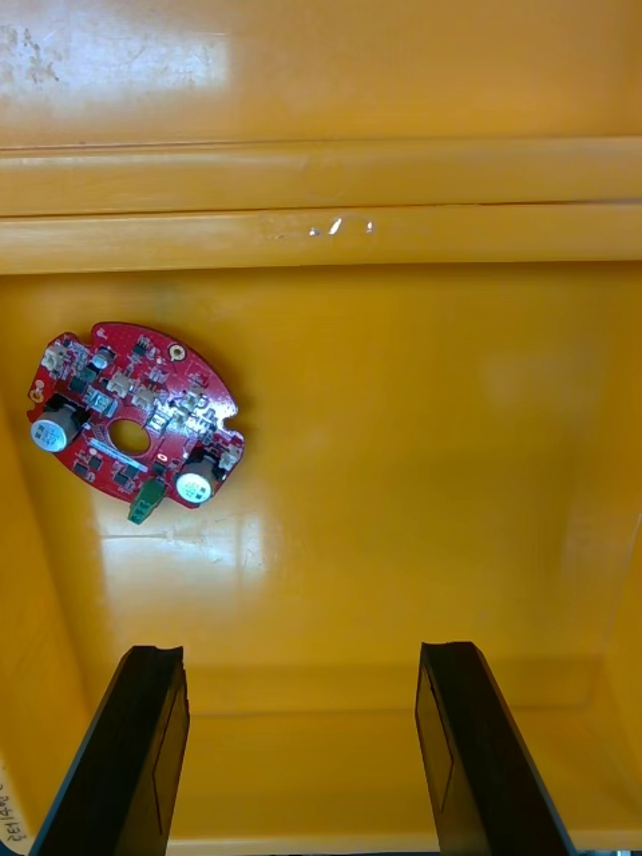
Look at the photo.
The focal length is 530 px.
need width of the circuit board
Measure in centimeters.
about 9.1 cm
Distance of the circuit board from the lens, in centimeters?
about 21.6 cm
